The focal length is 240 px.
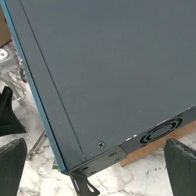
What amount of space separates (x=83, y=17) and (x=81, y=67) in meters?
0.054

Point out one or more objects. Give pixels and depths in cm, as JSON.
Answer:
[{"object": "switch", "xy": [150, 43], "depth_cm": 19.2}]

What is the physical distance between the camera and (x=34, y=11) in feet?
0.794

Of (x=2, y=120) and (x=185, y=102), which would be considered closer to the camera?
(x=185, y=102)

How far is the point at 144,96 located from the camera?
0.174 meters

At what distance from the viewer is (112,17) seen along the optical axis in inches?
8.42

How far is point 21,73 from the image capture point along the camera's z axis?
2.021 ft

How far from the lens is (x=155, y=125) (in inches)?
6.45

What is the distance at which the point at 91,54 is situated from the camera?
202 mm

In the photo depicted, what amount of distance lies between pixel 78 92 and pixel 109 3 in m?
0.091

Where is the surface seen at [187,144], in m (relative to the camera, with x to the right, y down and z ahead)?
(0.170, 0.088, 0.443)

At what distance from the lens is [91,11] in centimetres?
22.3

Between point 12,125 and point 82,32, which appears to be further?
point 12,125

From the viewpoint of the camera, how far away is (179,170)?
11.7 centimetres

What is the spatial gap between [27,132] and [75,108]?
38.0 cm

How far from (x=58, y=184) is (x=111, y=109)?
0.337 metres

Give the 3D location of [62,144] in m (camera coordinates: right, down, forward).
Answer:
(-0.026, 0.034, 0.175)

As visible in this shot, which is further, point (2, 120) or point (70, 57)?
point (2, 120)
